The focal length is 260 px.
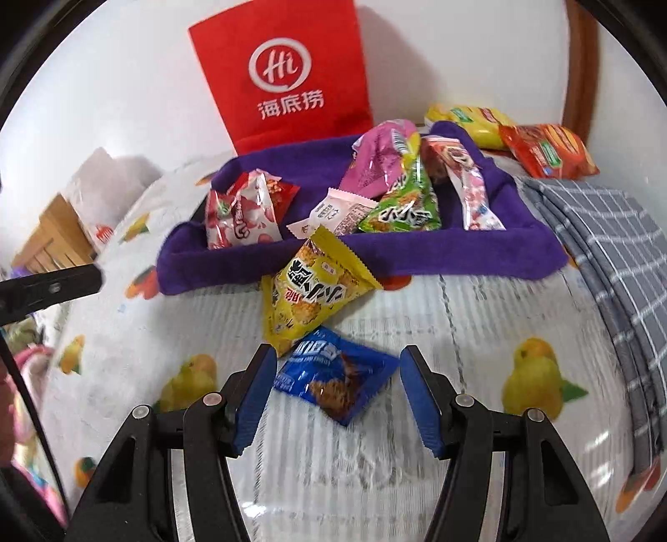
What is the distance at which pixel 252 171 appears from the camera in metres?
0.316

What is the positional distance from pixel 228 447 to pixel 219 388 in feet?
0.364

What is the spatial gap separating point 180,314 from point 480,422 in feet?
0.774

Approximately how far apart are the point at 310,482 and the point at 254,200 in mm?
232

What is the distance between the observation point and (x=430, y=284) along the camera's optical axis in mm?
184

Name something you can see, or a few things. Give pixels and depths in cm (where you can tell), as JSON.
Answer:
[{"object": "red paper bag", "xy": [288, 79], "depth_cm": 26.1}, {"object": "purple cloth tray", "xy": [417, 254], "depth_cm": 17.6}, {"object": "yellow snack bag", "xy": [309, 292], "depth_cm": 15.0}, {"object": "blue cookie packet", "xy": [334, 380], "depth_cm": 13.9}, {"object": "grey checked cloth", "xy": [617, 258]}]

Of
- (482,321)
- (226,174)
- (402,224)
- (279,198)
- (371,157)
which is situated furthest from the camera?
(226,174)

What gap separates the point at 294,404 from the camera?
0.474ft

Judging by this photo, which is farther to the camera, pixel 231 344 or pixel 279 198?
pixel 279 198

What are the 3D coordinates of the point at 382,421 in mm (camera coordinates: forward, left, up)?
(131, -24, -79)

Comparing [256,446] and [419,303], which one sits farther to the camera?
[419,303]

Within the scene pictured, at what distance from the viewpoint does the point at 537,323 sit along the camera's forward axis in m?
0.148

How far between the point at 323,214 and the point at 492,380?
0.596ft

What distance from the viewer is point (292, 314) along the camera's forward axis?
0.155m

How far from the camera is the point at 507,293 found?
16.9 centimetres

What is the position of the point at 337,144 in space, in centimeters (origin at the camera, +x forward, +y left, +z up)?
(30.2, 0.3, 18.2)

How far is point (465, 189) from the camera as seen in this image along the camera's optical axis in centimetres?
19.2

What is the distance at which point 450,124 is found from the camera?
0.912ft
